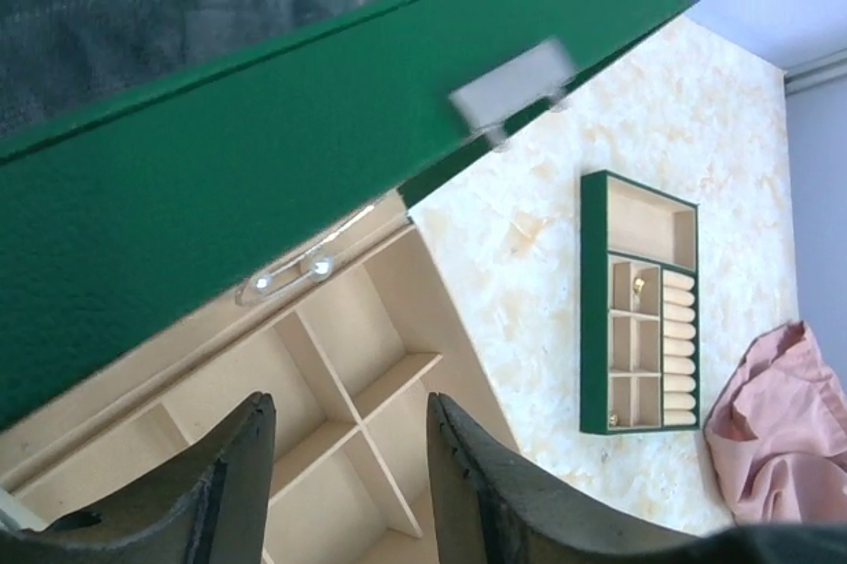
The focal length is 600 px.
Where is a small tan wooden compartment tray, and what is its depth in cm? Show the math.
Location: (641, 310)
Endpoints: (639, 185), (639, 431)
Size in the image = 431 - 185 = 246 px
Real size: about 22.3 cm
Distance = focal length * real size / size in the image = 600 * 22.3 / 246 = 54.4 cm
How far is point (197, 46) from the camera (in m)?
0.239
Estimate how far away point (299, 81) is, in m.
0.090
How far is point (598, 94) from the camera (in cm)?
52.4
